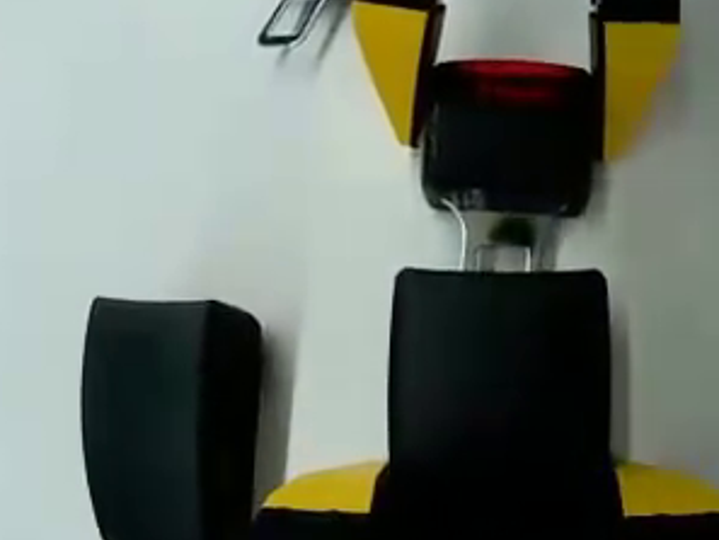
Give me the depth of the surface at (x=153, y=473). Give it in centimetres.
About 12.5 cm.

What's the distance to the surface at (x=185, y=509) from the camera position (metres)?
0.122 m from the camera.

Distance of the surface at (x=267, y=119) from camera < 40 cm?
yes

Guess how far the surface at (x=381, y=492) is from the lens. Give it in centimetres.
Depth: 9.8 cm.

